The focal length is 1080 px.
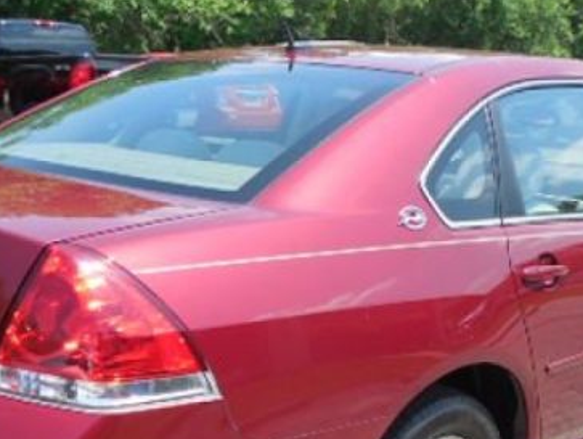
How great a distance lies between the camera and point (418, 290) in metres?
2.82

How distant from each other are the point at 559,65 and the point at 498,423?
1323 mm

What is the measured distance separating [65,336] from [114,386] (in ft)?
0.49

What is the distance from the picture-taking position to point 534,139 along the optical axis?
3.54 m

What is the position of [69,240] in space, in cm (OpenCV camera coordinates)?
(-49, 5, 237)

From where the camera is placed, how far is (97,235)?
2407 mm

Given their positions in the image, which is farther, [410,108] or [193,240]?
[410,108]

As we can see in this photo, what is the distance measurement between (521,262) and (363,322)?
2.42ft

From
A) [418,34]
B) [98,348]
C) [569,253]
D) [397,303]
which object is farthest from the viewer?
[418,34]

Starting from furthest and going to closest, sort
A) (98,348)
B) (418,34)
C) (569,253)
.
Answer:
(418,34) > (569,253) > (98,348)

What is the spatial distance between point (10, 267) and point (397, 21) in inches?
1429

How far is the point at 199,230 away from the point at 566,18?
138ft

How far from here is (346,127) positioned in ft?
9.89

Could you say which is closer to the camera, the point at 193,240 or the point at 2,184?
the point at 193,240

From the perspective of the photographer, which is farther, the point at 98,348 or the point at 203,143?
the point at 203,143

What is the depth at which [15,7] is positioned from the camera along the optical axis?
29.6 m

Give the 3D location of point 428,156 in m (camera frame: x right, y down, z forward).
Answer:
(0.38, -0.17, 3.07)

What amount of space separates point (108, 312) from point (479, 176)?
1.40 meters

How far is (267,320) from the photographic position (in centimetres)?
246

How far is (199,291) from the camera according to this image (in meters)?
2.39

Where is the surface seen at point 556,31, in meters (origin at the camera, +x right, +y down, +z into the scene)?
(9.77, -6.88, 40.78)

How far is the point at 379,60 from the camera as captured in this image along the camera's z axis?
11.8 feet

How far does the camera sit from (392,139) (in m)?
3.02
